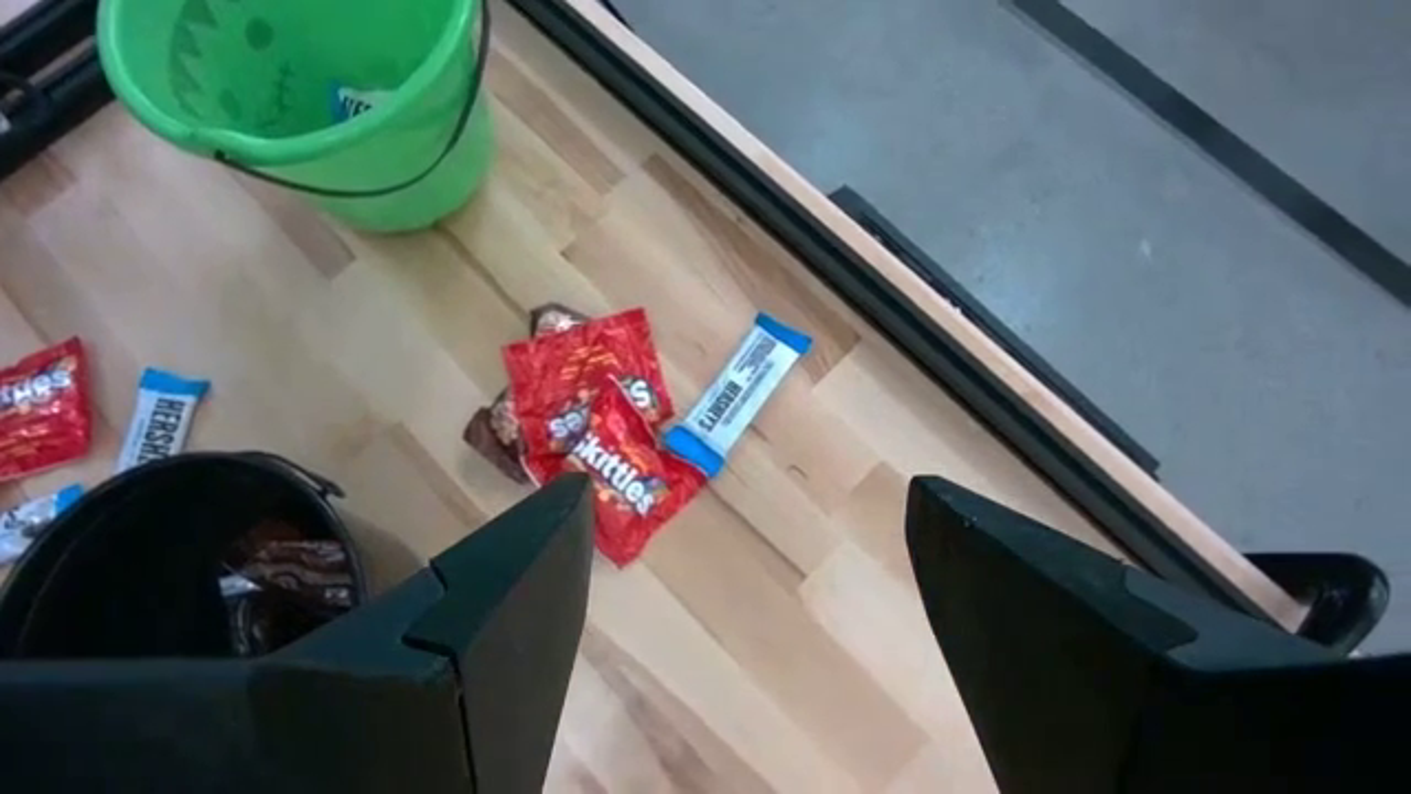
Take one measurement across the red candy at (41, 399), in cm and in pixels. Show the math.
Physical size ≈ 6.8 cm
Edge pixels: (38, 354), (47, 469)
Apparent size = √((47 - 38)² + (469 - 354)²) = 115 px
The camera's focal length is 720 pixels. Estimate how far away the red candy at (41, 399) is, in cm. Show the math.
Distance from the camera = focal length · physical size / apparent size = 720 · 6.8 / 115 = 42.6 cm
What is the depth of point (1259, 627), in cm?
6.3
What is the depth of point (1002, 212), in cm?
135.7
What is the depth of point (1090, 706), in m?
0.066
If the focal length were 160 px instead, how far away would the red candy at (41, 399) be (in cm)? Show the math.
Distance from the camera = focal length · physical size / apparent size = 160 · 6.8 / 115 = 9.5 cm
